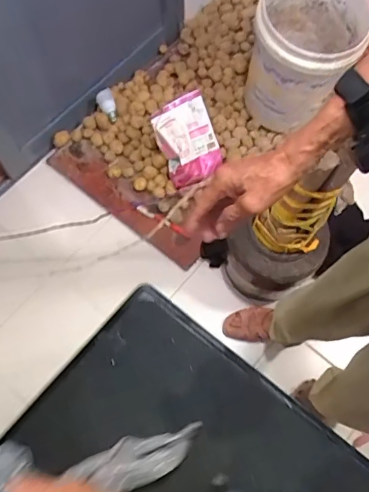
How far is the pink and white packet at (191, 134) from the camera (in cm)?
133.6
